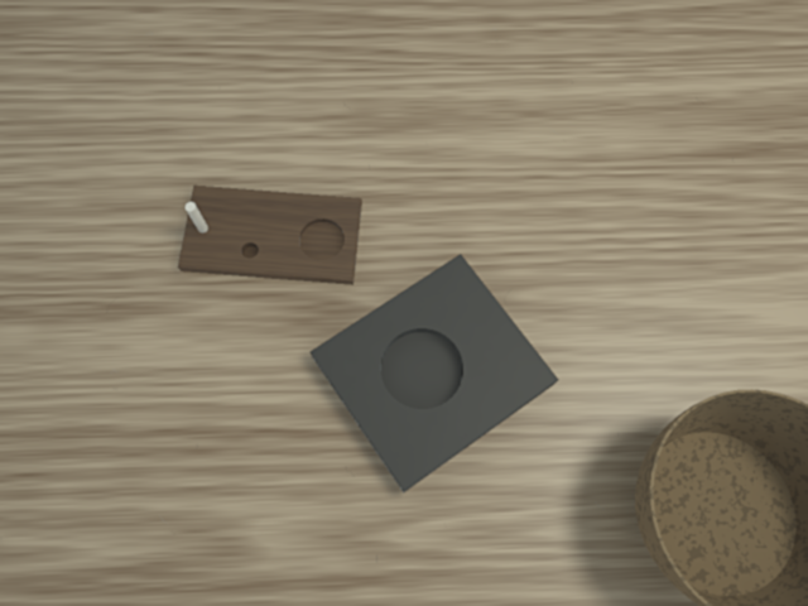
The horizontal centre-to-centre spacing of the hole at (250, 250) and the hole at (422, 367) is 0.134 m.
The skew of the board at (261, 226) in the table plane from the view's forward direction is 89°.
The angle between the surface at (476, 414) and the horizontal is 0°.
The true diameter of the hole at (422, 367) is 0.050 m.
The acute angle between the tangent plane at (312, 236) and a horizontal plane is 0°.
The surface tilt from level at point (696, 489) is 0°.
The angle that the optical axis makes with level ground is 71°.
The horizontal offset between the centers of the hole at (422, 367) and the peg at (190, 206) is 0.169 m.
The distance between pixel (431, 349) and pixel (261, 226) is 0.136 m.
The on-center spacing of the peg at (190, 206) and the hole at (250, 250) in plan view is 0.035 m.
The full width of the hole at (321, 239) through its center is 0.029 m.
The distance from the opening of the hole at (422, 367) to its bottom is 0.009 m.
